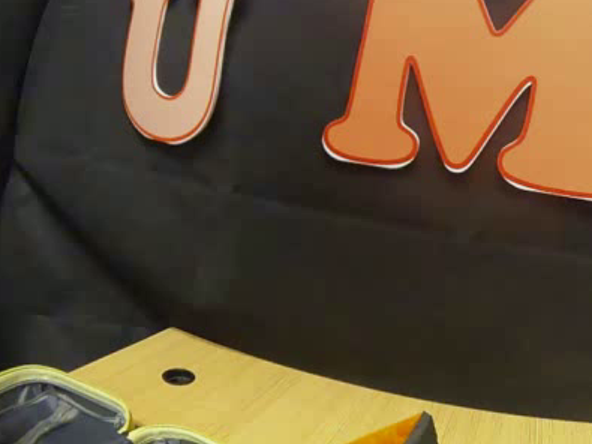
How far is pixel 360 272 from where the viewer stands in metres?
0.60

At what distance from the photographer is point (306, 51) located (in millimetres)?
559

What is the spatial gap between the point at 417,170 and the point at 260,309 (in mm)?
337

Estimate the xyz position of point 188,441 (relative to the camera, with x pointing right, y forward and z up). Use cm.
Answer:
(-14.9, 47.4, -25.4)

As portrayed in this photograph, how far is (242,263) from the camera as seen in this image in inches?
27.19

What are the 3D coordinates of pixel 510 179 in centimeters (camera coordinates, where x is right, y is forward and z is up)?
(22.3, 46.7, 5.2)

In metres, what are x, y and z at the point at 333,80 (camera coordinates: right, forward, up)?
(0.034, 0.549, 0.184)

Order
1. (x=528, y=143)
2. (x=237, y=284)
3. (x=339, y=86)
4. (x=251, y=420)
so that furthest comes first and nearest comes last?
(x=237, y=284)
(x=251, y=420)
(x=339, y=86)
(x=528, y=143)

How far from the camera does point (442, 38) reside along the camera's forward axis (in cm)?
47.0

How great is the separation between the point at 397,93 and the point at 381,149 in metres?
0.07

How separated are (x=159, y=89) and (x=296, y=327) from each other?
1.420ft

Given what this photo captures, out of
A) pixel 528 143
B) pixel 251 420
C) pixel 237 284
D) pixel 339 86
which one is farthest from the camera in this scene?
pixel 237 284

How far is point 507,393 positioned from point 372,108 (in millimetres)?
453

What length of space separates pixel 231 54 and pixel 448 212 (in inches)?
14.59

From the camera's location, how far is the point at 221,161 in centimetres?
65.6

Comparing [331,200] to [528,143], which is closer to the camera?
[528,143]

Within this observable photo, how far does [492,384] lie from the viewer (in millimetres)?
577

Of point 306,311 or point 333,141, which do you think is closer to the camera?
point 333,141

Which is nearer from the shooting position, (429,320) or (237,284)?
(429,320)

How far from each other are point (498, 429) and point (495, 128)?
449 millimetres

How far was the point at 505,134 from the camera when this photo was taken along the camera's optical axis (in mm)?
459

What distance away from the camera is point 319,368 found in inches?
27.69

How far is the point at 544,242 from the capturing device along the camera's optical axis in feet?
1.55
